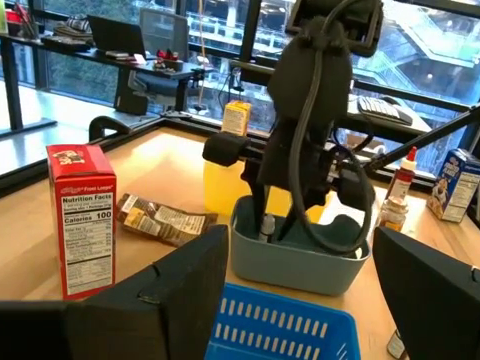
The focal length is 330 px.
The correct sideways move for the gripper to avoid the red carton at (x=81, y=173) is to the right.
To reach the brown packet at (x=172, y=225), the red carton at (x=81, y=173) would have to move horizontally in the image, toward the right.
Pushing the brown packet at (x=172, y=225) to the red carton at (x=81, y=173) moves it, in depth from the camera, closer
